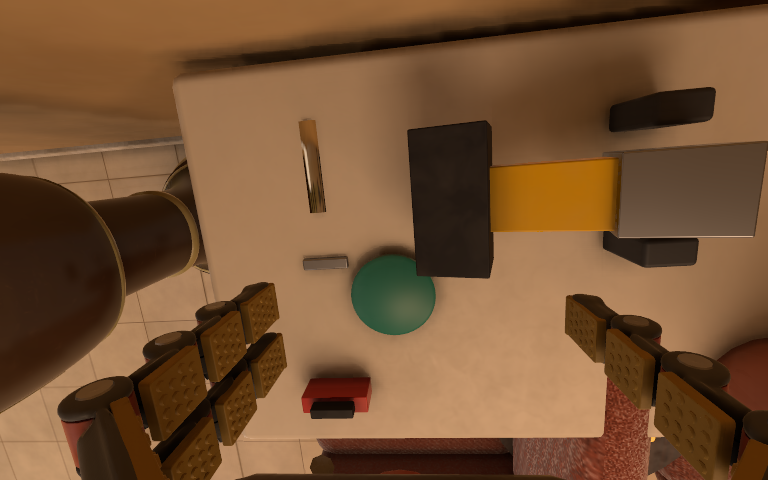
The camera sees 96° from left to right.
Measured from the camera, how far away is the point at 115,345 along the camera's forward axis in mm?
1719

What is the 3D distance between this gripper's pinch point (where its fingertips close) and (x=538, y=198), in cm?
24.9

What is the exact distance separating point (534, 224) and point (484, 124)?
0.115 m

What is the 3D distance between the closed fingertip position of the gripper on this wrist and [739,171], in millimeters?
318

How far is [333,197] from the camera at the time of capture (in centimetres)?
50.8

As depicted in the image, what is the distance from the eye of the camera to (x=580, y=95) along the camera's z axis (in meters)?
0.450

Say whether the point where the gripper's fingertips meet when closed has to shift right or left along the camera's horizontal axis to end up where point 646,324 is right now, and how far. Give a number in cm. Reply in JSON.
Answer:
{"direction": "right", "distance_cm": 7.6}

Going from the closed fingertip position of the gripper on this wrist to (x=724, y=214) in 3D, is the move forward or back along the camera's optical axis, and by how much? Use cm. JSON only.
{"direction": "forward", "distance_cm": 13.3}

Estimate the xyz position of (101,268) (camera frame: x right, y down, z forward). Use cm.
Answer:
(-50.8, 5.1, 62.3)

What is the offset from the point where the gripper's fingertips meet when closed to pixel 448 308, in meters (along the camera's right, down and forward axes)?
(0.083, 0.068, 0.366)

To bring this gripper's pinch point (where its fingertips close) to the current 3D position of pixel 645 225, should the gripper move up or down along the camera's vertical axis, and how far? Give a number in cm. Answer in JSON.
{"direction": "up", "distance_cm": 5.1}

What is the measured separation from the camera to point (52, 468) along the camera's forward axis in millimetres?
1935

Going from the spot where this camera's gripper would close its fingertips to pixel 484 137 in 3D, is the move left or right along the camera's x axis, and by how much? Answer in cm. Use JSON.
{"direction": "right", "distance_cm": 8.1}

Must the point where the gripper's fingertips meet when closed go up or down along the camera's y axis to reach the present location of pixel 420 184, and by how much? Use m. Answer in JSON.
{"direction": "up", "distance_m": 0.096}

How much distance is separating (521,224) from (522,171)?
5.5cm

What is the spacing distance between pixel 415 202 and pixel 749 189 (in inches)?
11.11

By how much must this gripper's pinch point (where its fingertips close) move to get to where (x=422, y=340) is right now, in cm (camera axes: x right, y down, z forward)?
(4.5, 12.1, 38.2)

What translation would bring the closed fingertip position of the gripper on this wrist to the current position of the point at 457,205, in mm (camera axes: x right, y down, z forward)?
(60, -73, 194)

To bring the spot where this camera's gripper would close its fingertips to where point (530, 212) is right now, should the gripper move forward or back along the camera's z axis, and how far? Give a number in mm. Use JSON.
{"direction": "forward", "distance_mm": 195}

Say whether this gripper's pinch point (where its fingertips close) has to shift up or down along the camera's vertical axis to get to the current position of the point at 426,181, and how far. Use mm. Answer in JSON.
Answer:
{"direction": "up", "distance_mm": 99}
